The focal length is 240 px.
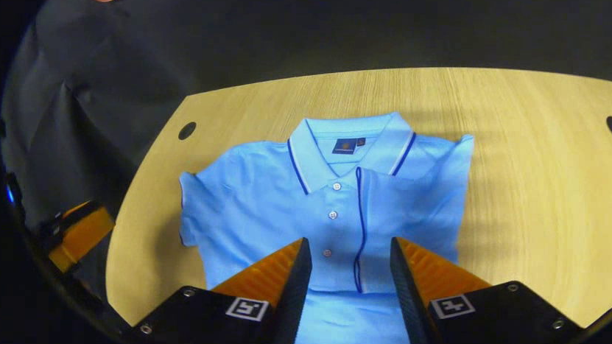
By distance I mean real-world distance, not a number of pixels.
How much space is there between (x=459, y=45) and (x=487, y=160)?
198 millimetres

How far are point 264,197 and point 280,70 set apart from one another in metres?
0.266

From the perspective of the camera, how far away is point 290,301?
9.5 centimetres

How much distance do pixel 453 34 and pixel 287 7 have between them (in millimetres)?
235

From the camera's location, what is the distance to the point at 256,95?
1.440 feet

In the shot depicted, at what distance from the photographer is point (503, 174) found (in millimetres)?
191

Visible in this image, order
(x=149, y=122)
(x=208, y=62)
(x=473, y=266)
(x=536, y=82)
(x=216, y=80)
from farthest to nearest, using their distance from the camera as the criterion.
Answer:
(x=149, y=122) → (x=216, y=80) → (x=208, y=62) → (x=536, y=82) → (x=473, y=266)

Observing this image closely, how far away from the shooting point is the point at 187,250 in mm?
303

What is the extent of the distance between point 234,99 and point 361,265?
0.428 meters

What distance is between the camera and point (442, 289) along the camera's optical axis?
0.080 metres

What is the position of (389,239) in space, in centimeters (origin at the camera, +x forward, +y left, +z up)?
(20.5, -7.6, -7.4)

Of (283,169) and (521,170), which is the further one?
(283,169)

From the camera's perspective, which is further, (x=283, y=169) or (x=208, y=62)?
(x=208, y=62)

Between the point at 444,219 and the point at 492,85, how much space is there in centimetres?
24.8

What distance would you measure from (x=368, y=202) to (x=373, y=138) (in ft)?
0.316

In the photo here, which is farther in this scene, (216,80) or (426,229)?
(216,80)

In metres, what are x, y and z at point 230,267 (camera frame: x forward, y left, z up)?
(0.259, 0.096, -0.134)

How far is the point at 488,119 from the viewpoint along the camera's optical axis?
22.9cm

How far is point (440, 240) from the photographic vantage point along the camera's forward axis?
0.613ft

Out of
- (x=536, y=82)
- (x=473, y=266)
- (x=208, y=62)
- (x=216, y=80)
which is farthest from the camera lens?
(x=216, y=80)

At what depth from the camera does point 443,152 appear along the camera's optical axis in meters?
0.225

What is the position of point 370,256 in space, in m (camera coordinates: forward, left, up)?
(0.202, -0.056, -0.091)

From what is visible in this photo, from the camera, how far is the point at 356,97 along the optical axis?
0.334 metres
